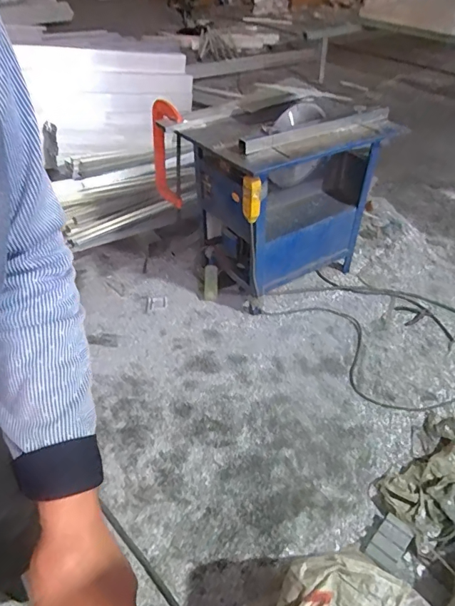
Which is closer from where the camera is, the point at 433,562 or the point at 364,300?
the point at 433,562

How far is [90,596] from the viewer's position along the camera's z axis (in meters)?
0.33

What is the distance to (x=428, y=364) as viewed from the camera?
150.7 centimetres

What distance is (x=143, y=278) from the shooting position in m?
1.86

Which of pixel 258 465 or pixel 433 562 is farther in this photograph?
pixel 258 465

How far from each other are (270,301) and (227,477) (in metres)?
0.71

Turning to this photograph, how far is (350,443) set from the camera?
4.280 ft

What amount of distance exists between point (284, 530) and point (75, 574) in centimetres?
92.0

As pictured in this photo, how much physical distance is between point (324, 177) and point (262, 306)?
1.806ft

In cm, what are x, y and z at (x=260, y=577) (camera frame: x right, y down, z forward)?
(7.9, 65.4, 104.9)

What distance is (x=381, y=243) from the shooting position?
1958mm

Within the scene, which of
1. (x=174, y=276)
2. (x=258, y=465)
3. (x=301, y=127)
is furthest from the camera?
(x=174, y=276)

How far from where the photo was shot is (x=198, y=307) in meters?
1.72

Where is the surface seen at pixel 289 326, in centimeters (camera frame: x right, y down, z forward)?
(23.1, 8.6, 162.8)

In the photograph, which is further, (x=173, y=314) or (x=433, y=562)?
(x=173, y=314)

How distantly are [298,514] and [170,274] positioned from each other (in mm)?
1054

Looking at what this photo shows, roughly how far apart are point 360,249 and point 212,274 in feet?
2.11

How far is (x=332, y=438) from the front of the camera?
1.31 metres

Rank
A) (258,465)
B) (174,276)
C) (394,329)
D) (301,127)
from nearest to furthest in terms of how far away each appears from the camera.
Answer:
1. (258,465)
2. (301,127)
3. (394,329)
4. (174,276)

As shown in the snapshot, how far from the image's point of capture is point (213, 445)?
4.241 feet

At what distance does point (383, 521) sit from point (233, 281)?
968mm

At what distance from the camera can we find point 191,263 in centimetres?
185.3

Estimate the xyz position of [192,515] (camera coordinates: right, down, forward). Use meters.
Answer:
(-0.092, 0.553, 1.145)
